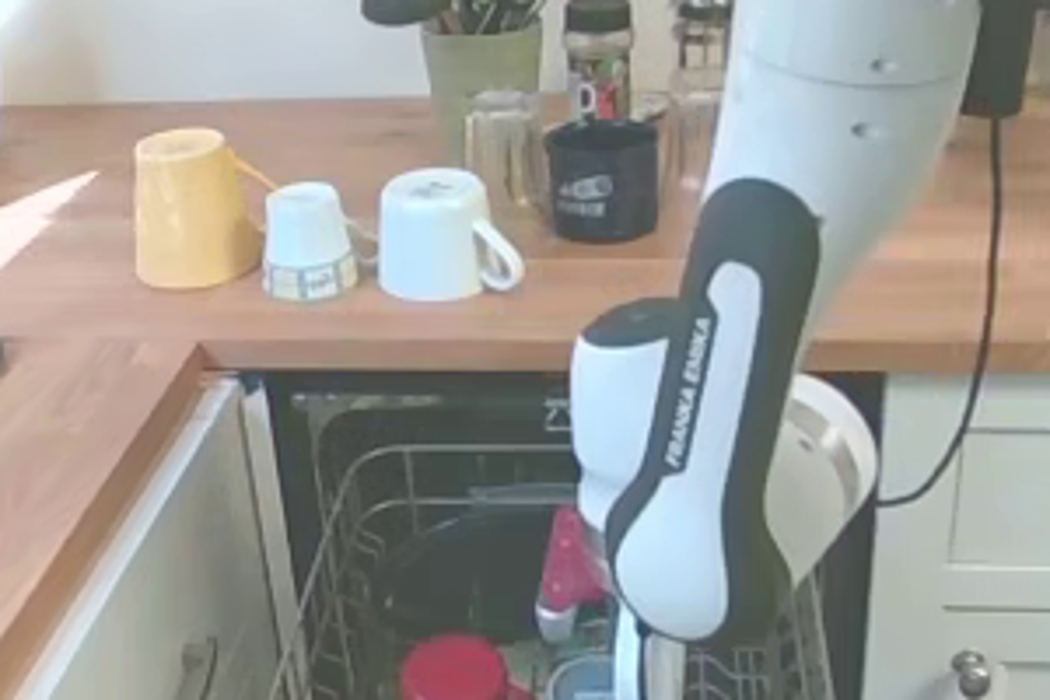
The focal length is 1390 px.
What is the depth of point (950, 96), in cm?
64.1
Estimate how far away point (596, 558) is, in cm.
84.8
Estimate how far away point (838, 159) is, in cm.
63.1
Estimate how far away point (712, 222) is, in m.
0.657
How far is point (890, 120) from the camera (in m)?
0.627
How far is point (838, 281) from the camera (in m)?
0.643
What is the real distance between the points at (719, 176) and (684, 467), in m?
0.145
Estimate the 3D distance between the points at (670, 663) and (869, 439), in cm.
17.4
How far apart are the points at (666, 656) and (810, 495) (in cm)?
15.3
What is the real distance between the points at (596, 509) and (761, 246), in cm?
25.8
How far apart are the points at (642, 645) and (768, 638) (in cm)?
10.7
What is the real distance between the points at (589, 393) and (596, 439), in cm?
2.8
